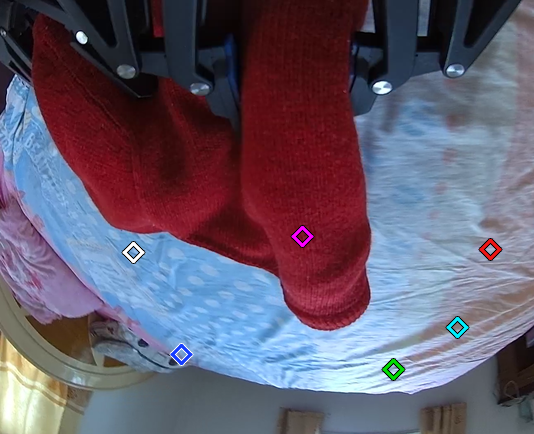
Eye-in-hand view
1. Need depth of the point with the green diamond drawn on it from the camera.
The point with the green diamond drawn on it sits 58.0 cm from the camera.
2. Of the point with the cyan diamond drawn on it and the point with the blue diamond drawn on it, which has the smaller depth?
Of the two, the point with the cyan diamond drawn on it and the point with the blue diamond drawn on it, the one nearest the camera is the point with the cyan diamond drawn on it.
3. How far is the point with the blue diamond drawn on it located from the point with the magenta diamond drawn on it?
Straight-line distance, the point with the blue diamond drawn on it to the point with the magenta diamond drawn on it: 128.9 cm.
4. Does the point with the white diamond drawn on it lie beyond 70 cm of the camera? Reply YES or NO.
NO
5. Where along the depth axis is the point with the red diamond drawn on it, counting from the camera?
The estimated depth of the point with the red diamond drawn on it from the camera is 20.4 cm.
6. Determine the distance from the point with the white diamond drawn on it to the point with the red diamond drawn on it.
The straight-line distance between the point with the white diamond drawn on it and the point with the red diamond drawn on it is 52.6 cm.
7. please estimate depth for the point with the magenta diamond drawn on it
Along the camera's viewing axis, the point with the magenta diamond drawn on it is 9.8 cm out.
